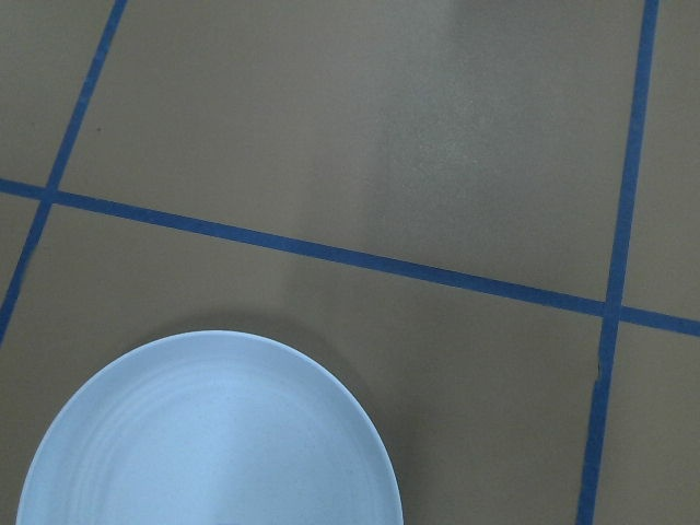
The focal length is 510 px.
Query: Distance, the spot at column 421, row 258 to the spot at column 39, row 490 in centimeters?
Result: 27.9 centimeters
Query: Along the viewing direction, how far away is the spot at column 147, row 458 in centimeters?
Result: 32.2 centimeters
Query: How far off is the spot at column 39, row 490 from whoever took this picture in centimeters?
Result: 30.7 centimeters
Query: How far is it from the spot at column 9, row 83 over to the spot at column 650, row 49 in centimeters?
Result: 48.5 centimeters
Query: How far does the spot at column 9, row 83 lie from the point of view of this shot in centimeters?
Result: 39.4 centimeters
Query: What's the depth of the spot at column 261, row 477 in this frame in centimeters?
Result: 31.8 centimeters
Query: Say the depth of the spot at column 650, row 49. Measure in centimeters.
Result: 36.4 centimeters
Query: Tell me the distance from the viewpoint to the spot at column 93, row 307. Measure in centimeters.
Result: 35.2 centimeters
